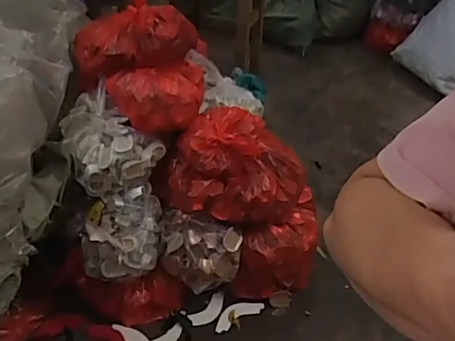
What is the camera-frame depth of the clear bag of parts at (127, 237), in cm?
110.5
